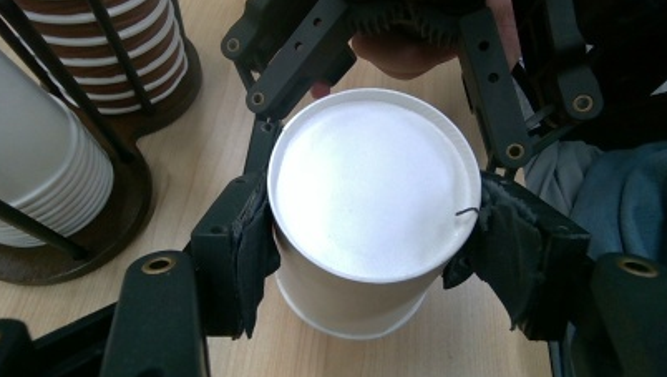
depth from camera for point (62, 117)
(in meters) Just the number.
0.177
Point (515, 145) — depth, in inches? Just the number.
4.3
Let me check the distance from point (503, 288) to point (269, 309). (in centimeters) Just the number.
15.5
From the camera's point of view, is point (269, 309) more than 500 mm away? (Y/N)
N
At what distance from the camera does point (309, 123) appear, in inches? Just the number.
3.7
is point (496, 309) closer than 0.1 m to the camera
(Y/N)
N
